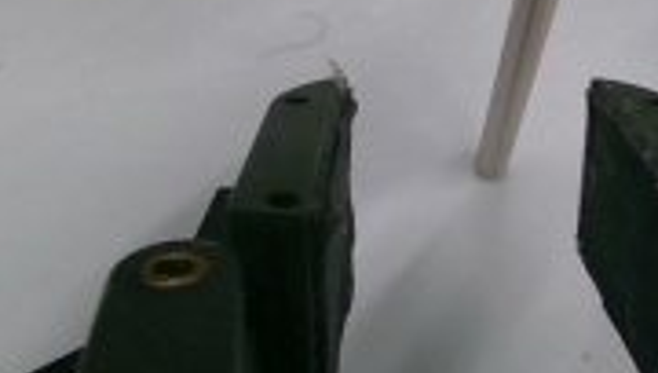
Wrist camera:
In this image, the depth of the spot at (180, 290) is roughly 67 mm.
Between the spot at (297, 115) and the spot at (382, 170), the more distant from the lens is the spot at (382, 170).
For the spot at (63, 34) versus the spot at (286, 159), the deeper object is the spot at (63, 34).
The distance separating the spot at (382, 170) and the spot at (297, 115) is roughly 54 mm.
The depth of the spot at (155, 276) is 69 mm.
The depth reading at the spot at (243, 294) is 73 mm.
